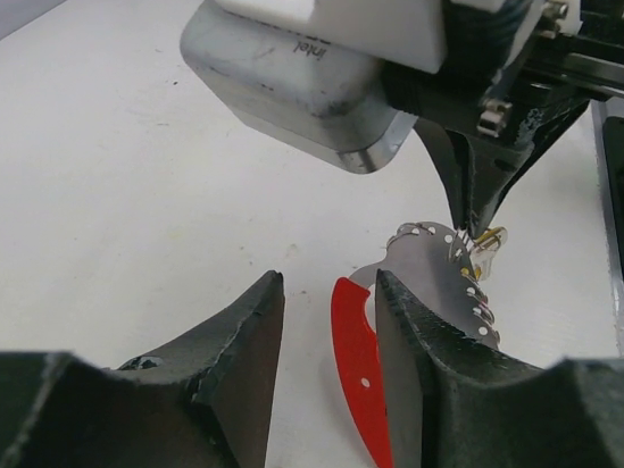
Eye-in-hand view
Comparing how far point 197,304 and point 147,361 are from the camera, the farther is point 197,304.
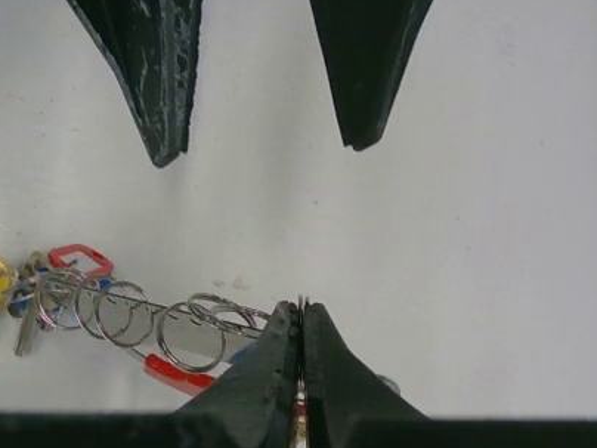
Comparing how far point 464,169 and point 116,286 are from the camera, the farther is point 464,169.
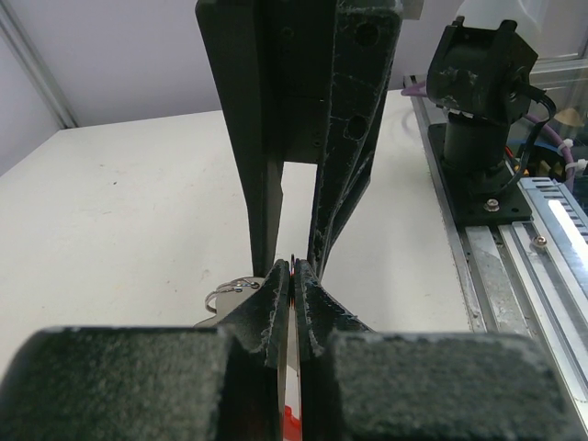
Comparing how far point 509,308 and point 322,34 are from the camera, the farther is point 509,308.
